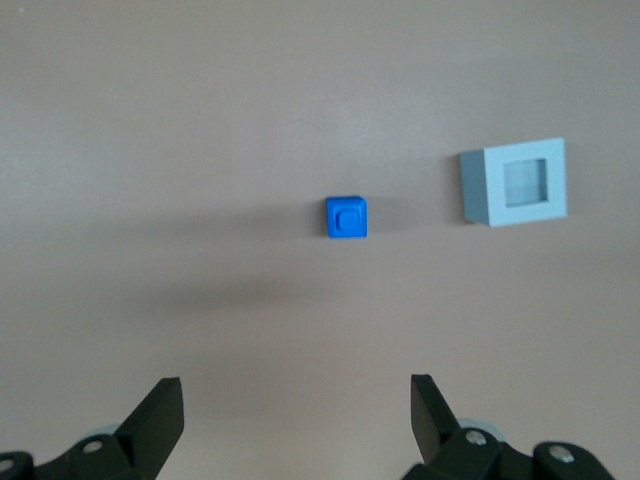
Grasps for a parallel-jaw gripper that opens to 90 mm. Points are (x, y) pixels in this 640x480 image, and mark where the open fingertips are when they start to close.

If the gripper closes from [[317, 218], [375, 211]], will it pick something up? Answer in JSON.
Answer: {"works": true}

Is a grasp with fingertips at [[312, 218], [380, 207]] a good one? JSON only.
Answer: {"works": true}

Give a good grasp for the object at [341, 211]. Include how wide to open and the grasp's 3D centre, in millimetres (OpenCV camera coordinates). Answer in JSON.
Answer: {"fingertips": [[319, 218], [373, 216]], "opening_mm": 66, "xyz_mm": [27, -28, 473]}

